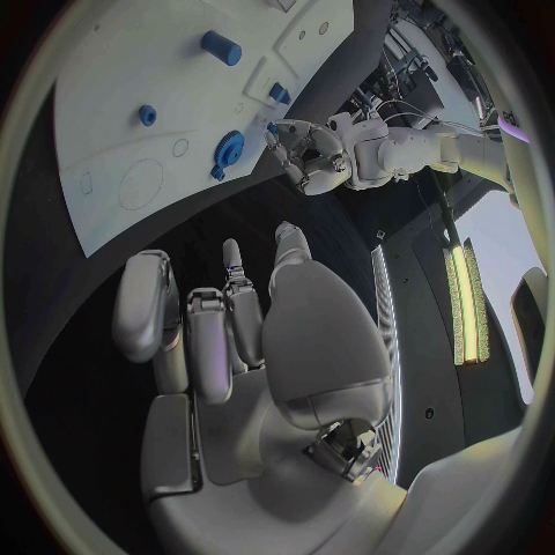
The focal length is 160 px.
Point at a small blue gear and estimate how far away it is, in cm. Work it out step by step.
Pixel: (230, 149)
Edges: (212, 175), (241, 133)
Size in pixels = √((241 - 212)² + (175 - 133)²) = 51 px
Physical size ≈ 7.8 cm
Depth = focal length × physical size / size in pixels = 160 × 7.8 / 51 = 24.5 cm
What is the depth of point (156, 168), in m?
0.14
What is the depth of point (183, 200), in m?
0.26
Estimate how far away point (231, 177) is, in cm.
32.8
